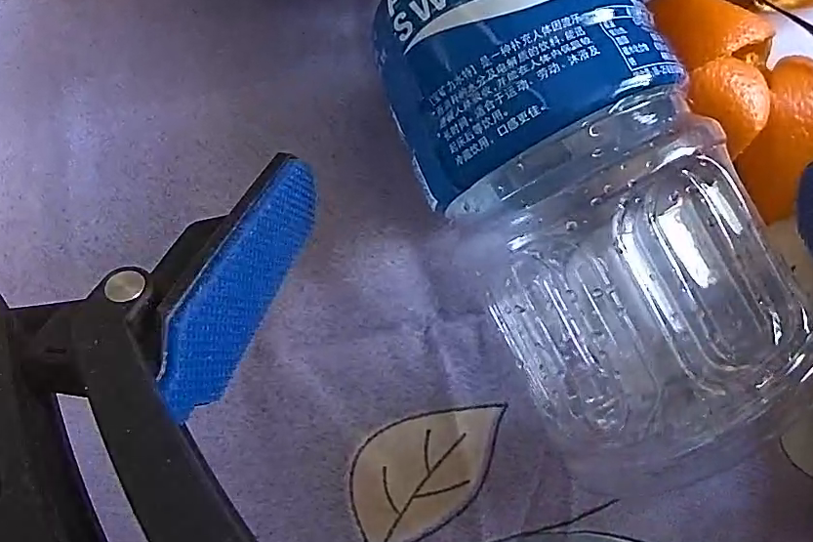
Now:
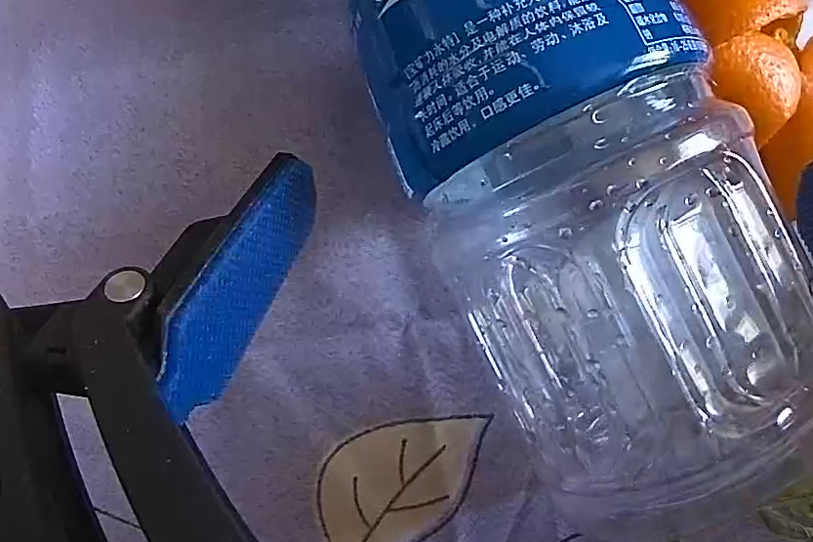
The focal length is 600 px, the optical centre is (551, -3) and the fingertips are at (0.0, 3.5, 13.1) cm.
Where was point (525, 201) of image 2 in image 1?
[531, 208]
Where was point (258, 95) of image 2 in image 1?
[286, 124]
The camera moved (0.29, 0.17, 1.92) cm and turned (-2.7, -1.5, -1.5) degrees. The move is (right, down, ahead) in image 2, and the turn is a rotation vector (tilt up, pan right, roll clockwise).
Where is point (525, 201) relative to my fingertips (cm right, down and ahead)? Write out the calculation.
Same point in image 1: (531, 208)
Lens distortion: too large to triangulate
Depth by eye ≈ 8.9 cm
Right of the camera = (x - centre x) · depth / focal length = (525 - 551) · 8.9 / 600 = -0.4 cm
Down from the camera = (y - centre y) · depth / focal length = (201 - (-3)) · 8.9 / 600 = 3.0 cm
Offset = (right, down, depth) - fingertips = (-0.4, 3.0, 8.9) - (0.0, 3.5, 13.1) = (-0.4, -0.5, -4.2) cm
Would closing now pinch that exact spot? maybe
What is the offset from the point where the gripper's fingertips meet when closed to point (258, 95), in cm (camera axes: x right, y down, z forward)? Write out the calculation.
Same point in image 1: (286, 124)
Lens distortion: noticeable, but triangulation still works here
With the camera's turn undone = (286, 124) rotated by (2.7, 1.5, 1.5) degrees = (304, 87)
Parallax in x = 304 - 258 = 46 px
Pixels from centre = 304 - 551 = -247 px
Depth = (focal length · move right - pixels from centre · move ahead) / parallax = (600 · 0.29 - (-247) · 1.92) / 46 = (174 - (-474.24)) / 46 = 648.24 / 46 = 14.1 cm
Right of the camera ≈ -7.6 cm
Down from the camera ≈ 2.5 cm
Offset = (right, down, depth) - fingertips = (-7.6, 2.5, 14.1) - (0.0, 3.5, 13.1) = (-7.6, -1.0, 1.0) cm
Would closing now pinch that exact spot? no
